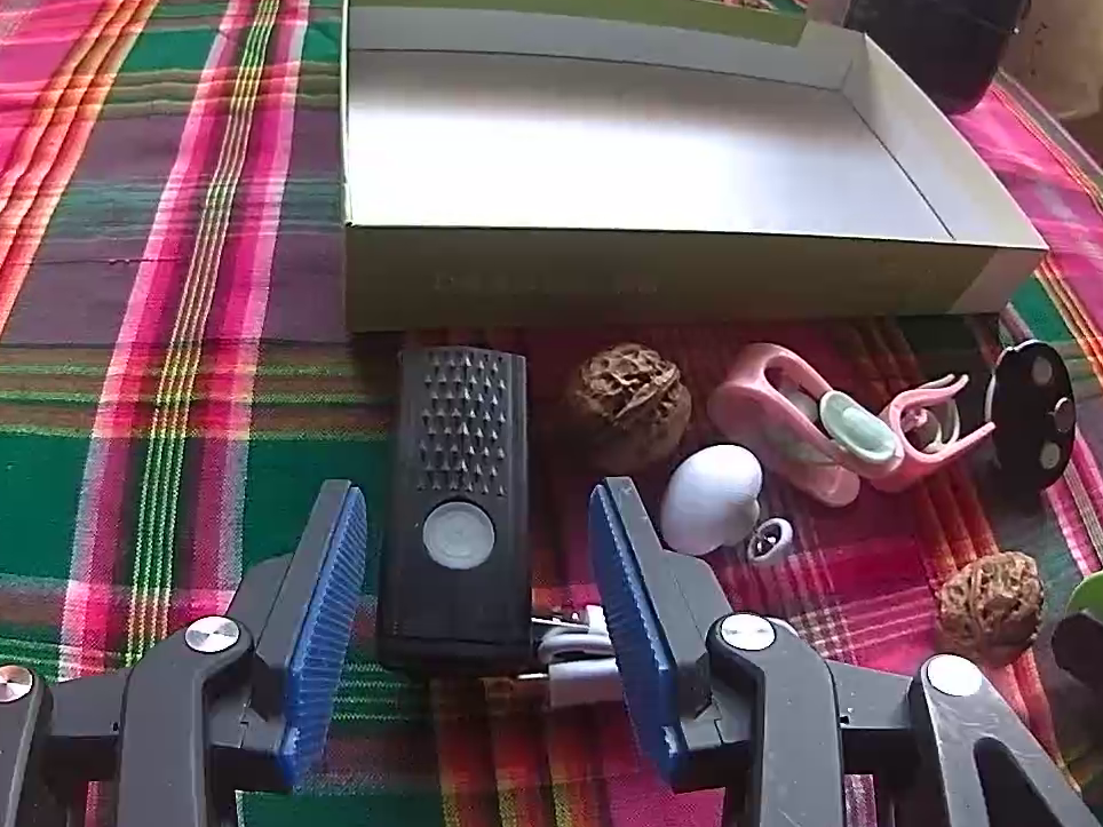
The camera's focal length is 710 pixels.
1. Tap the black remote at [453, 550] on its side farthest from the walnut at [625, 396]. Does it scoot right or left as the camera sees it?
right
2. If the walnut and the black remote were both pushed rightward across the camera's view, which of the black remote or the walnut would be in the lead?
the walnut
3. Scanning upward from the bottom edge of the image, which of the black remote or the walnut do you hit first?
the black remote
